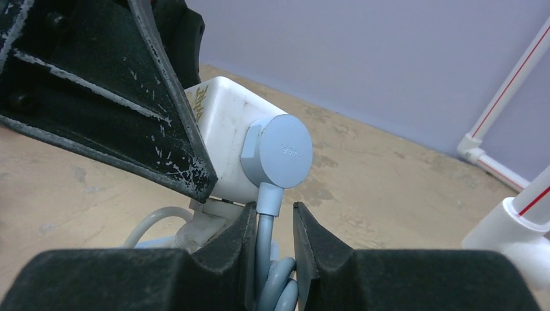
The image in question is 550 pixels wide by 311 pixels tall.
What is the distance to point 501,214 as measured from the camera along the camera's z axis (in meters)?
0.221

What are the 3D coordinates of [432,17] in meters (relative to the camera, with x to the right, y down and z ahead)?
(0.283, -0.264, 0.516)

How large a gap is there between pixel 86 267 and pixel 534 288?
294 millimetres

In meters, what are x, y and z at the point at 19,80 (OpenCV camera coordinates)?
(-0.090, -0.027, 0.097)

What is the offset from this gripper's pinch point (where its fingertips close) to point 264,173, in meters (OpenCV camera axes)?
(-0.005, -0.020, -0.023)

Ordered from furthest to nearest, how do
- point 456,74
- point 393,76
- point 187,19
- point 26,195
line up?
point 393,76 > point 456,74 > point 26,195 > point 187,19

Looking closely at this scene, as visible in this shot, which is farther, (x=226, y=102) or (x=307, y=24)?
(x=307, y=24)

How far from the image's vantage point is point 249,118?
136 millimetres

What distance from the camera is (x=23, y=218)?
333 millimetres

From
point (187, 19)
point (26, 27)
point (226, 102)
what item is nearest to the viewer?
point (26, 27)

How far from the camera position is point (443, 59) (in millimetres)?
544

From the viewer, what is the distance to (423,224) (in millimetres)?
431

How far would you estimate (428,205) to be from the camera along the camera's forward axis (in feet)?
1.529

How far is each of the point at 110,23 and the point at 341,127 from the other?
54.7 centimetres

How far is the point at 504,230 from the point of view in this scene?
0.720 ft

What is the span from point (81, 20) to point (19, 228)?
348 mm

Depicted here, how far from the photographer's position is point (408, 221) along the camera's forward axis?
16.89 inches

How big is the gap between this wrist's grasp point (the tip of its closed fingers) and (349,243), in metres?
0.267

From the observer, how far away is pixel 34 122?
0.100 metres

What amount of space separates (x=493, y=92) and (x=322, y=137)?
1.109 ft

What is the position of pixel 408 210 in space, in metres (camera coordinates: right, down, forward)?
(0.206, 0.081, 0.449)

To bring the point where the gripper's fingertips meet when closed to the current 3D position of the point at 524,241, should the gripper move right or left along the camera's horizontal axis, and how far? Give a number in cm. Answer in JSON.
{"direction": "right", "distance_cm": 18.9}

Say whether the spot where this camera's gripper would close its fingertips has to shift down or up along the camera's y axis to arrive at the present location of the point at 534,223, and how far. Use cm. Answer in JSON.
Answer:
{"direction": "down", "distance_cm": 2.2}

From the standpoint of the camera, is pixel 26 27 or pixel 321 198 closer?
pixel 26 27

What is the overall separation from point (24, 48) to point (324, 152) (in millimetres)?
470

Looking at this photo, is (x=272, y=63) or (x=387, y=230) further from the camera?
(x=272, y=63)

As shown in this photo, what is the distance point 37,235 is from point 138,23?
0.345 meters
